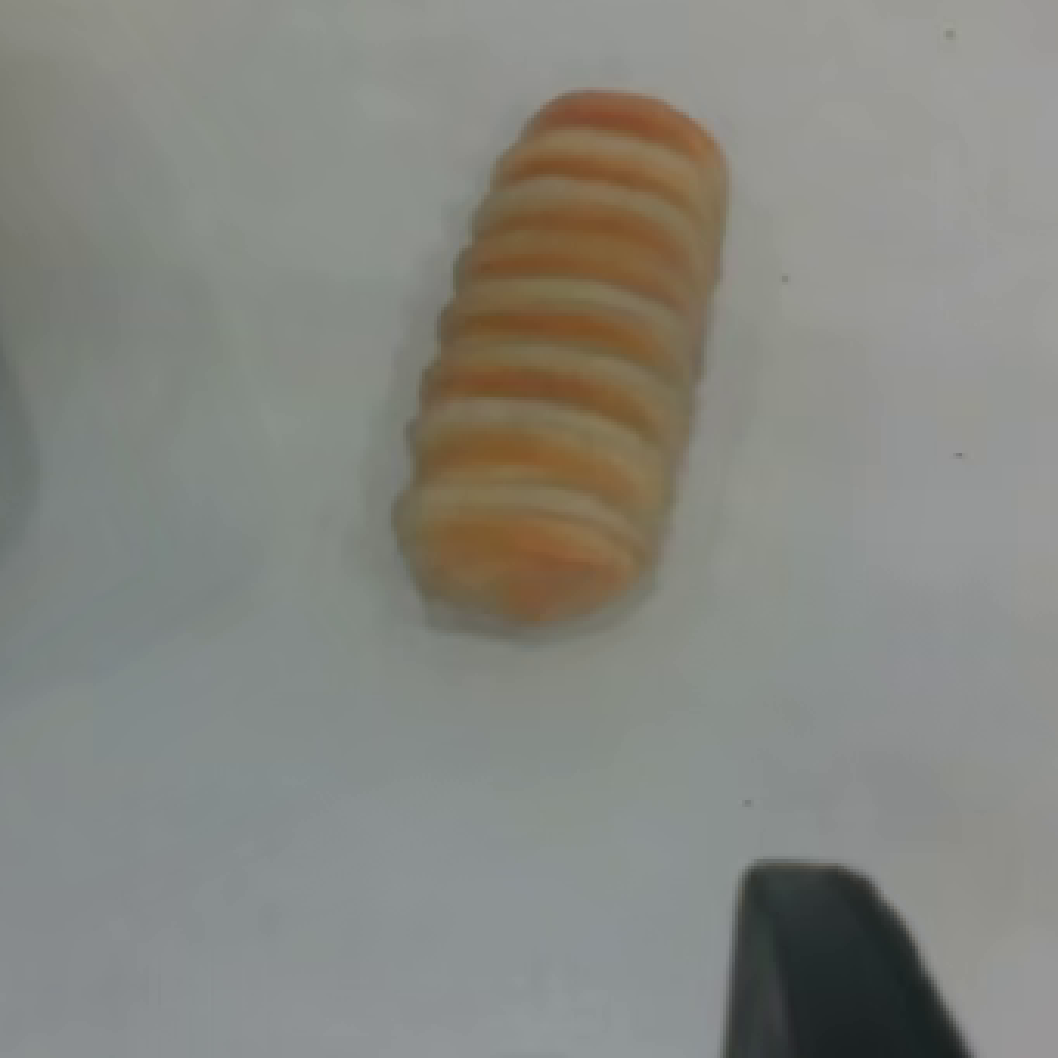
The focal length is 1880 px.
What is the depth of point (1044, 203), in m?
0.51
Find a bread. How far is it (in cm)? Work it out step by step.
Position in the image: (550, 435)
Edges: (443, 326), (693, 388)
Apparent span = √((693 - 443)² + (388 - 326)²) = 258 px
Actual span ≈ 6.2 cm
Depth = focal length · actual span / apparent span = 1880 · 6.2 / 258 = 45.2 cm
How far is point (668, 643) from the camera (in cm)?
44.9
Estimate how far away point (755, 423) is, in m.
0.48
